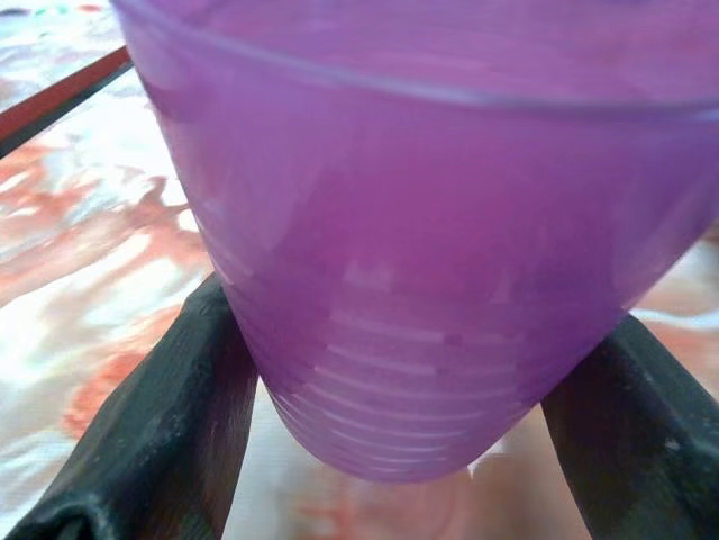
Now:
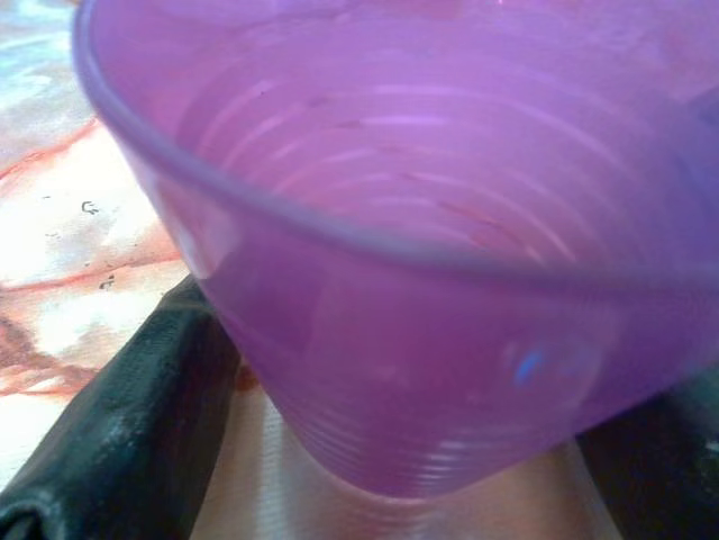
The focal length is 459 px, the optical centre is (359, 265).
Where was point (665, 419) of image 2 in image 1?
on the gripper
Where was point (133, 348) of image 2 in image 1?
on the gripper
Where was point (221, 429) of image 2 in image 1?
on the gripper
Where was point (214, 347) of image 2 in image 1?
on the gripper
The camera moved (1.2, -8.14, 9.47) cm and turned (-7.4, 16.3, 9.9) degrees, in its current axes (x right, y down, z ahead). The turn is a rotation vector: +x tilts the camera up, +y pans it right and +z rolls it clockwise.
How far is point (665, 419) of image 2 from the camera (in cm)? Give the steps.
Same point in image 1: it moves with the camera, so can't triangulate
Depth by eye ~ 6.0 cm
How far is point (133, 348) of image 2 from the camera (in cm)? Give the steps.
Same point in image 1: it moves with the camera, so can't triangulate
Depth by eye ~ 6.4 cm
